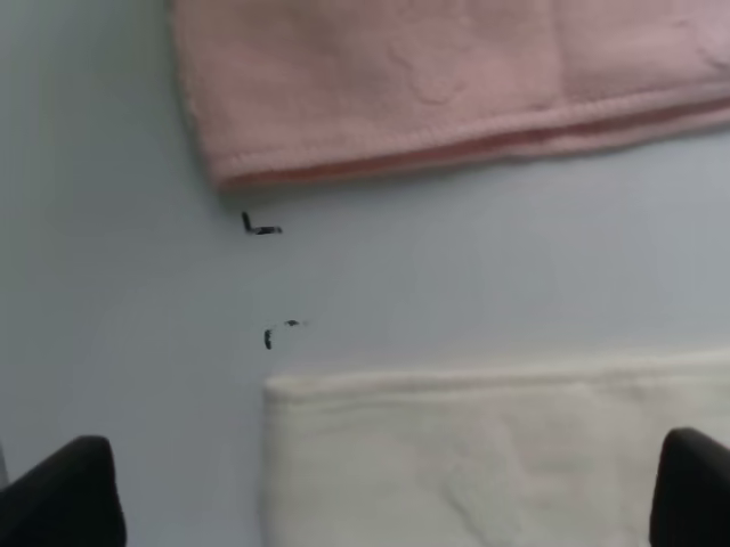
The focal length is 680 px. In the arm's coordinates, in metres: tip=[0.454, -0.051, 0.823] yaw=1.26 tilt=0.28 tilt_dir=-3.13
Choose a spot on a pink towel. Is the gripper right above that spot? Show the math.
Pink towel: at (308, 90)
Going straight down, the gripper lands at: (404, 337)
Gap right in the image ≈ -0.030 m
Gap up in the image ≈ 0.076 m
Image right, in the arm's axes = (cos(yaw), sin(yaw)) = (cos(1.26), sin(1.26)) = (0.306, 0.952)
Image up, in the arm's axes = (-sin(yaw), cos(yaw)) = (-0.952, 0.306)
Move = gap right · image right + gap up · image up = -0.030 · (0.306, 0.952) + 0.076 · (-0.952, 0.306) = (-0.082, -0.005) m
New position = tip + move = (0.454, -0.051) + (-0.082, -0.005) = (0.372, -0.056) m
Distance to move = √((-0.082)² + (-0.005)²) = 0.082 m
Lined up (within 0.02 m)? 0.082 ≥ 0.02, so no
